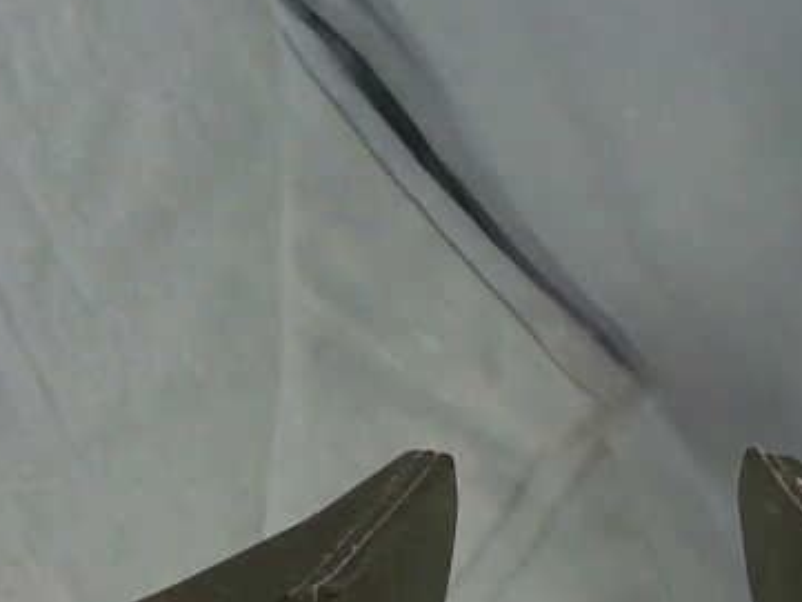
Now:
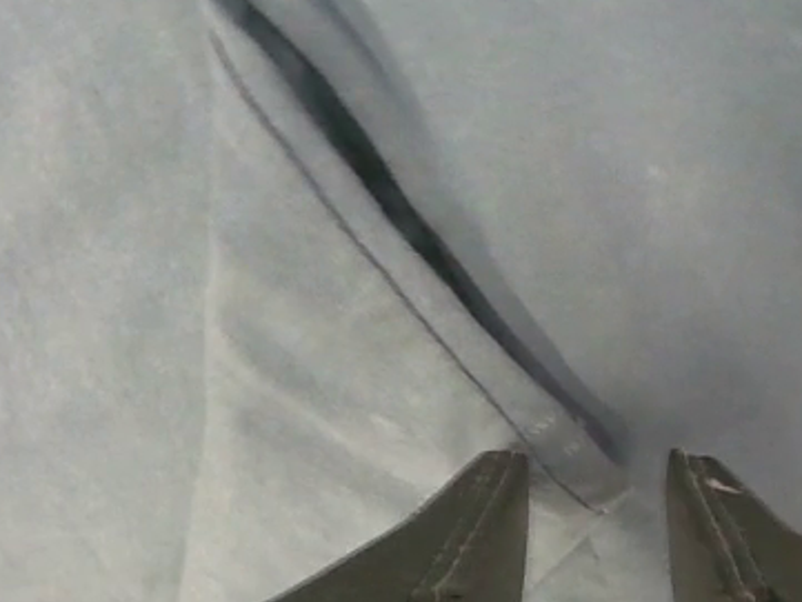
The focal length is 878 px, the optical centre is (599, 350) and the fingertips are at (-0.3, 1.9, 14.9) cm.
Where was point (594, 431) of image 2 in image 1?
[601, 339]
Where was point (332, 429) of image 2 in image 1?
[384, 351]
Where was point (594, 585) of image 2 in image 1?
[613, 486]
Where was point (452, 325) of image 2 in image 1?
[476, 249]
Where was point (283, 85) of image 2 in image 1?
[337, 65]
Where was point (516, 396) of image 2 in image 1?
[532, 307]
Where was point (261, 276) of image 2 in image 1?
[323, 226]
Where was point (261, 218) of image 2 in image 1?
[322, 169]
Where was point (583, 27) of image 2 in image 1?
[568, 3]
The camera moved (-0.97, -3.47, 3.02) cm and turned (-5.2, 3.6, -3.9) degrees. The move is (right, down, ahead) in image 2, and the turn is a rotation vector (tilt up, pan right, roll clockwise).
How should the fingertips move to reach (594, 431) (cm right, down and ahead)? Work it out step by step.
In image 1: (601, 339)
Lens distortion: small
Corrected for the turn = (601, 339) rotated by (5.2, -3.6, 3.9) degrees = (549, 257)
Shift in y = 257 - 431 = -174 px
Pixels from centre = 257 - 350 = -93 px
Depth = (focal length * move down - pixels from centre * move ahead) / shift = (878 * (-3.47) - (-93) * 3.02) / (-174) = (-3046.66 - (-280.86)) / (-174) = -2765.8 / (-174) = 15.9 cm
Right of the camera = (x - centre x) * depth / focal length = (594 - 599) * 15.9 / 878 = -0.1 cm
Down from the camera = (y - centre y) * depth / focal length = (431 - 350) * 15.9 / 878 = 1.5 cm
From the fingertips = (right, down, depth) - fingertips = (-0.1, 1.5, 15.9) - (-0.3, 1.9, 14.9) = (0.2, -0.4, 1.0) cm
Would closing now pinch that exact spot? maybe
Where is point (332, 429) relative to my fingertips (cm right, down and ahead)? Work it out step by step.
In image 1: (384, 351)
Lens distortion: small
Corrected for the turn = (384, 351) rotated by (5.2, -3.6, 3.9) degrees = (327, 254)
Shift in y = 254 - 429 = -175 px
Pixels from centre = 254 - 350 = -96 px
Depth = (focal length * move down - pixels from centre * move ahead) / shift = (878 * (-3.47) - (-96) * 3.02) / (-175) = (-3046.66 - (-289.92)) / (-175) = -2756.74 / (-175) = 15.8 cm
Right of the camera = (x - centre x) * depth / focal length = (332 - 599) * 15.8 / 878 = -4.8 cm
Down from the camera = (y - centre y) * depth / focal length = (429 - 350) * 15.8 / 878 = 1.4 cm
From the fingertips = (right, down, depth) - fingertips = (-4.8, 1.4, 15.8) - (-0.3, 1.9, 14.9) = (-4.5, -0.5, 0.9) cm
Would closing now pinch that exact spot? maybe
